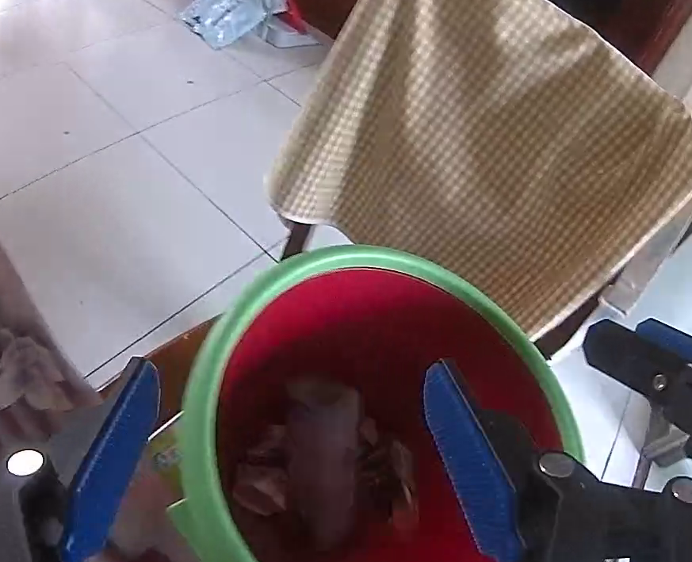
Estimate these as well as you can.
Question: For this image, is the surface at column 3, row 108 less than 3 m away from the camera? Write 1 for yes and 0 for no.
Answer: 1

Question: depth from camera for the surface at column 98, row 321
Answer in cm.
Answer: 102.2 cm.

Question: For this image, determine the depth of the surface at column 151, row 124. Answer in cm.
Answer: 143.0 cm.

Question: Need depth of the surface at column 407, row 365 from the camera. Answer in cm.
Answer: 37.8 cm.

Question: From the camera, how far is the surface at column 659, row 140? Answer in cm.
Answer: 37.9 cm.

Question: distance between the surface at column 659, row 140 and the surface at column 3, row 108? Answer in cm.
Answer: 175.1 cm.

